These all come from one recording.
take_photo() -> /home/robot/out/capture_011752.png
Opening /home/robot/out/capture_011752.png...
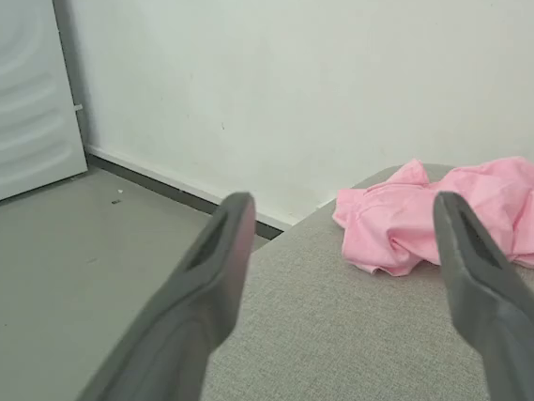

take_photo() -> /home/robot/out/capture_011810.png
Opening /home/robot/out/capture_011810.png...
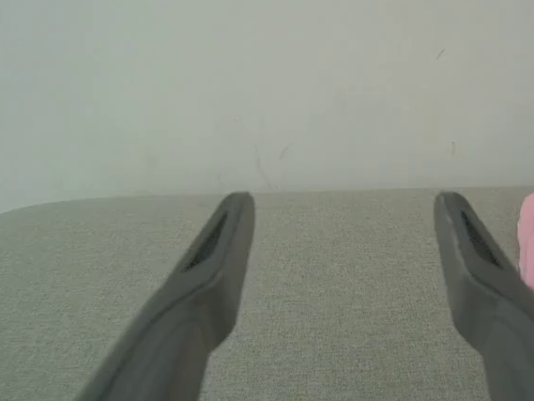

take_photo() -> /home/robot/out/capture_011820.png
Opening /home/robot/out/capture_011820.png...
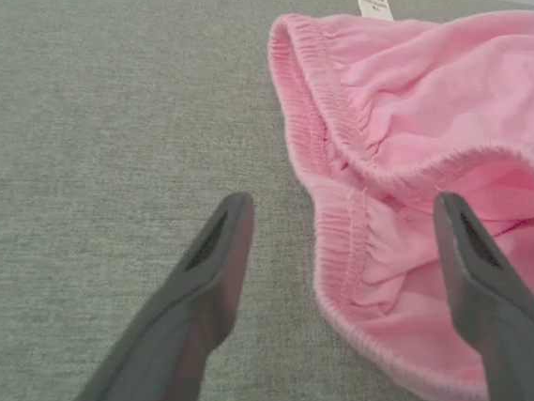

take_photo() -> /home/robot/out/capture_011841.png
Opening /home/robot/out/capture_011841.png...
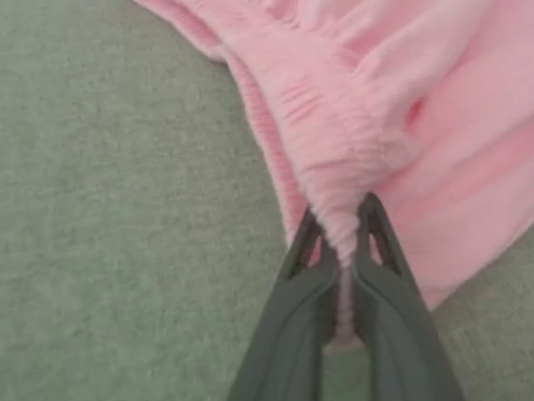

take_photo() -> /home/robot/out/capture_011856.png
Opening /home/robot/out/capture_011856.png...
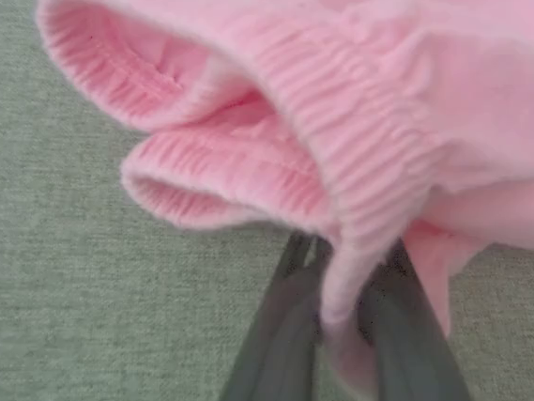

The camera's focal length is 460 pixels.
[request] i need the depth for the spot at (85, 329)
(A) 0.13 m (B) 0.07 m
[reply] A
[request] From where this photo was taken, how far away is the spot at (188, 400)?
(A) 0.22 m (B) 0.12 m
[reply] B
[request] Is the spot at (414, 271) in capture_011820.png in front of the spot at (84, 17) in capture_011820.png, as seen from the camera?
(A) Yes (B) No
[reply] A
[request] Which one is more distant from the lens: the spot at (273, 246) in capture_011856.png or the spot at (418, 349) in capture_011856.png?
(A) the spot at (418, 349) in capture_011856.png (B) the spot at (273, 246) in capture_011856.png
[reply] B
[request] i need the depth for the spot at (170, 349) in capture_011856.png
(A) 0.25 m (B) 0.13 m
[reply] B
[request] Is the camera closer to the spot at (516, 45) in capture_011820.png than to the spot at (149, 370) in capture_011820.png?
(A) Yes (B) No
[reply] B
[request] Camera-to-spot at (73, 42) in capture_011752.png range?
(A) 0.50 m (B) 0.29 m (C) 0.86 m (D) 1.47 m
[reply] D
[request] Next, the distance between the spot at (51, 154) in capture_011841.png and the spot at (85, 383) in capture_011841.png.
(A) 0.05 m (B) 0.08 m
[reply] B
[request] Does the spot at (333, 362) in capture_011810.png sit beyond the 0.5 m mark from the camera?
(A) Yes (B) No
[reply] B
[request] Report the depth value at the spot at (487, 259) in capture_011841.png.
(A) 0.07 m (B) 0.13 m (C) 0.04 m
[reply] B
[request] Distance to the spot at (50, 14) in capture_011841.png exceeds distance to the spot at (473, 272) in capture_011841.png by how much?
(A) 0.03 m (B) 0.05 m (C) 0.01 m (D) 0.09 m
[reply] D
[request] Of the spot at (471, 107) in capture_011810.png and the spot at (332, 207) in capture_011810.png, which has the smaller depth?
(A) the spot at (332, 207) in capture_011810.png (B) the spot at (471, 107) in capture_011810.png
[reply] A
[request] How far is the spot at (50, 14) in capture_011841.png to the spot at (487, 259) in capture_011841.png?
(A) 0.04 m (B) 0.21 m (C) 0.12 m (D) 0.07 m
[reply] B
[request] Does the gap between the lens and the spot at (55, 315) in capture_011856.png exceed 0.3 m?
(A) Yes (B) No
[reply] B
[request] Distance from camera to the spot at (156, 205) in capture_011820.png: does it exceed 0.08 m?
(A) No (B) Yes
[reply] B
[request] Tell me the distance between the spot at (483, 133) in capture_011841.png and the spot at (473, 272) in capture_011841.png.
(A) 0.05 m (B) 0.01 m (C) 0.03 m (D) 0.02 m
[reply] A
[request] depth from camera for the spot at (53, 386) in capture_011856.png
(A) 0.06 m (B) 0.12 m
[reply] B
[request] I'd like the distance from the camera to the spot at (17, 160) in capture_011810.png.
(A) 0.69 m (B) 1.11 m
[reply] A
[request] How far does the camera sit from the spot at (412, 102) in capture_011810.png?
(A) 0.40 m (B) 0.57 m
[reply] B
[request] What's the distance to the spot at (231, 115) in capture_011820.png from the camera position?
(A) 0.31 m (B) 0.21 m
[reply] B
